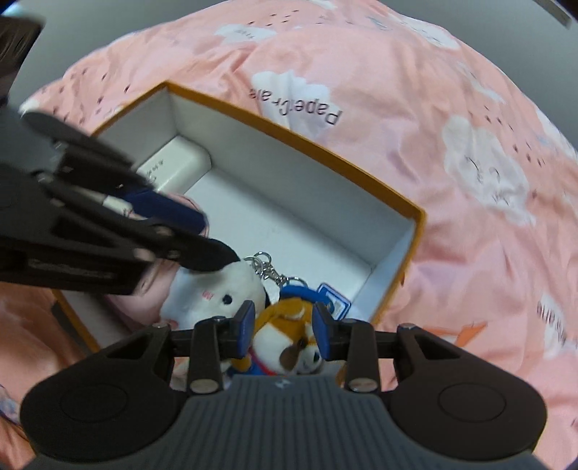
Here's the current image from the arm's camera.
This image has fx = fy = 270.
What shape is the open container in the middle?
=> It is rectangular, with straight sides and an open top.
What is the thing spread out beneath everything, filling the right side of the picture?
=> Pink patterned fabric
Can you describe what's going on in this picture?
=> A black robotic gripper reaches over an open box with a white interior that holds a few small items, including plush toys with a metal chain. The box rests on pink fabric printed with pale flower-like shapes. Light falls across the fabric in rows of small bright spots and shadows.
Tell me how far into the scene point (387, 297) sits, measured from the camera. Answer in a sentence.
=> Judging by eye, point (387, 297) is 16.3 centimeters from the camera.
